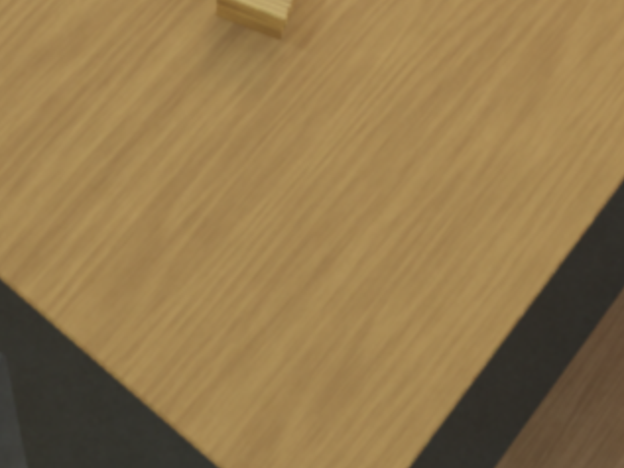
Input: Check which of pixel (556, 341) and pixel (412, 250) is farther from the camera.
Output: Pixel (556, 341)
Input: How far back from the lens is pixel (512, 370)? Measure in centimeters.
Output: 113.2 cm
Input: Report the depth value at pixel (317, 374). Measure in centimeters.
Output: 38.3 cm
Input: Does pixel (524, 396) fall at a range of less than 50 cm from the camera? (yes/no)
Output: No
Input: Can you tell how far pixel (48, 24) is from the camera? Measure in centimeters.
Output: 39.2 cm
Input: How far is it from pixel (556, 341) over to pixel (512, 370)? Measure in centimeters.
Output: 7.9 cm
Input: From the camera, how far is pixel (607, 411)? Measure in centimeters.
Output: 95.3 cm
